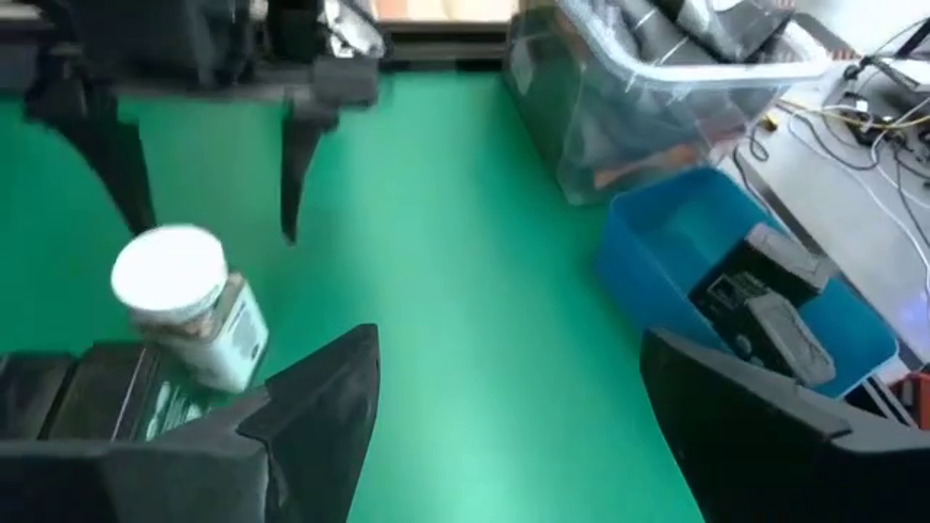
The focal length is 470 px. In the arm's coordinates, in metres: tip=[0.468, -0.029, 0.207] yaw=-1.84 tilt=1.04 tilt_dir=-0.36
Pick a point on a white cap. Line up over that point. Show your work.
White cap: pixel (169, 273)
Where the gripper would land: (437, 520)
Offset right in the picture ≈ -0.136 m
Offset up in the picture ≈ 0.076 m
Picture right, in the arm's axes = (cos(yaw), sin(yaw)) = (cos(-1.84), sin(-1.84)) = (-0.266, -0.964)
Picture up, in the arm's axes = (-sin(yaw), cos(yaw)) = (0.964, -0.266)
Move = offset right × picture right + offset up × picture up = -0.136 × (-0.266, -0.964) + 0.076 × (0.964, -0.266) = (0.109, 0.111) m
New position = tip + move = (0.468, -0.029) + (0.109, 0.111) = (0.577, 0.082) m
Distance to move = √(0.109² + 0.111²) = 0.156 m
Already lined up (within 0.02 m)? 0.156 ≥ 0.02, so no
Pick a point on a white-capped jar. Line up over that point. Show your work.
White-capped jar: pixel (189, 299)
Where the gripper would land: (437, 520)
Offset right in the picture ≈ -0.124 m
Offset up in the picture ≈ 0.064 m
Picture right, in the arm's axes = (cos(yaw), sin(yaw)) = (cos(-1.84), sin(-1.84)) = (-0.266, -0.964)
Picture up, in the arm's axes = (-sin(yaw), cos(yaw)) = (0.964, -0.266)
Move = offset right × picture right + offset up × picture up = -0.124 × (-0.266, -0.964) + 0.064 × (0.964, -0.266) = (0.095, 0.103) m
New position = tip + move = (0.468, -0.029) + (0.095, 0.103) = (0.563, 0.074) m
Distance to move = √(0.095² + 0.103²) = 0.140 m
Already lined up (within 0.02 m)? 0.140 ≥ 0.02, so no
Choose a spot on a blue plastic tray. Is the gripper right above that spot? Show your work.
Blue plastic tray: pixel (679, 220)
Where the gripper would land: (437, 520)
Offset right in the picture ≈ 0.205 m
Offset up in the picture ≈ 0.244 m
Picture right, in the arm's axes = (cos(yaw), sin(yaw)) = (cos(-1.84), sin(-1.84)) = (-0.266, -0.964)
Picture up, in the arm's axes = (-sin(yaw), cos(yaw)) = (0.964, -0.266)
Move = offset right × picture right + offset up × picture up = 0.205 × (-0.266, -0.964) + 0.244 × (0.964, -0.266) = (0.181, -0.263) m
New position = tip + move = (0.468, -0.029) + (0.181, -0.263) = (0.649, -0.292) m
Distance to move = √(0.181² + (-0.263)²) = 0.319 m
Lined up (within 0.02 m)? 0.319 ≥ 0.02, so no
